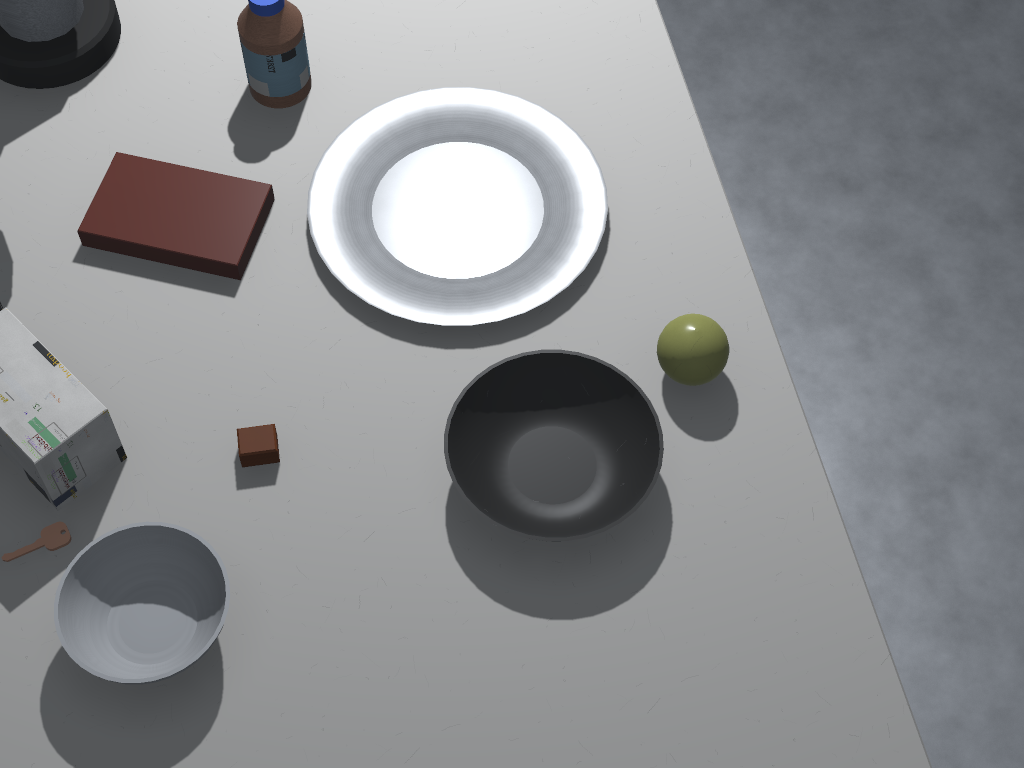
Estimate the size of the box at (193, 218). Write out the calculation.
Actual size ≈ 14.5 cm
Endpoints: (94, 196), (260, 233)
Size in pixels = √((260 − 94)² + (233 − 196)²) = 170 px
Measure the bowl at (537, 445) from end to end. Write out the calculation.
Actual size ≈ 16.5 cm
Endpoints: (444, 445), (663, 445)
Size in pixels = 663 − 444 = 219 px
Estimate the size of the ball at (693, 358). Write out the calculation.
Actual size ≈ 5.5 cm
Endpoints: (693, 314), (693, 385)
Size in pixels = 385 − 314 = 71 px
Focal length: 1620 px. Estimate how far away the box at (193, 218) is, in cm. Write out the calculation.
Distance = focal length × actual size / size in pixels = 1620 × 14.5 / 170 = 138.2 cm
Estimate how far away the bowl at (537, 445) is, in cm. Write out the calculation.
Distance = focal length × actual size / size in pixels = 1620 × 16.5 / 219 = 122.1 cm
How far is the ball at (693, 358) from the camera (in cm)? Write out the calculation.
Distance = focal length × actual size / size in pixels = 1620 × 5.5 / 71 = 125.5 cm
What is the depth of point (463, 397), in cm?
123.5
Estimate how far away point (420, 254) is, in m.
1.347
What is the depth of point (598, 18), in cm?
149.4
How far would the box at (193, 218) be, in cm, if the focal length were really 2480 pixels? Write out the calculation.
Distance = focal length × actual size / size in pixels = 2480 × 14.5 / 170 = 211.5 cm
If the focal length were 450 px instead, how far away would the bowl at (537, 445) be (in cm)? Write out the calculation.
Distance = focal length × actual size / size in pixels = 450 × 16.5 / 219 = 33.9 cm
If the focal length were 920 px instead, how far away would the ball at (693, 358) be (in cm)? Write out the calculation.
Distance = focal length × actual size / size in pixels = 920 × 5.5 / 71 = 71.3 cm
